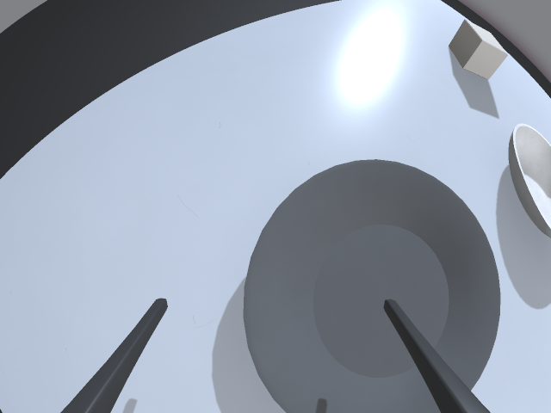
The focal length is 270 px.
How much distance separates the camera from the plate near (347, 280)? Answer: roughly 0.127m
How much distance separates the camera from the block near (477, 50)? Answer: roughly 0.200m
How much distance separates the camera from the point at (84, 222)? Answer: roughly 0.130m
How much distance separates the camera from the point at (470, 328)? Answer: roughly 0.113m
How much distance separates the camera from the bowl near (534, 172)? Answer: roughly 0.177m
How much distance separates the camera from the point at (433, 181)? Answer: roughly 0.138m
